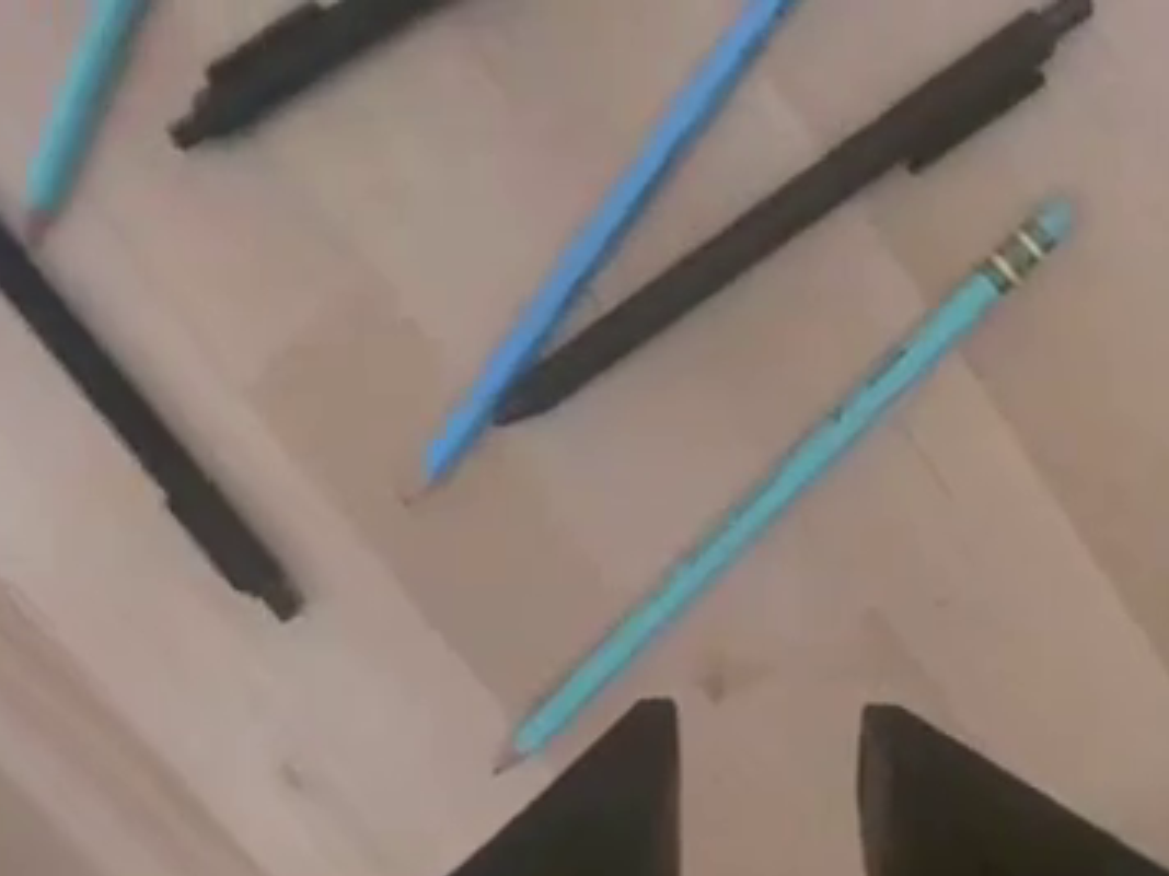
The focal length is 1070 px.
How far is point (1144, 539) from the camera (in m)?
0.23
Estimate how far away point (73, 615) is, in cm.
28.7
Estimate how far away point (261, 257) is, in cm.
24.5
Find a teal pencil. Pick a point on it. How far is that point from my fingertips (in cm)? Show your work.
Where the fingertips would meet: pixel (781, 765), depth ≈ 10.9 cm
Teal pencil: pixel (779, 477), depth ≈ 24.0 cm
Ahead = object depth − fingertip depth = 24.0 − 10.9 = 13.1 cm
Right of the fingertips ≈ 1.2 cm
Down from the fingertips ≈ -4.3 cm
Total distance = √(ahead² + right² + down²) = √(13.1² + 1.2² + (-4.3)²) = 13.8 cm
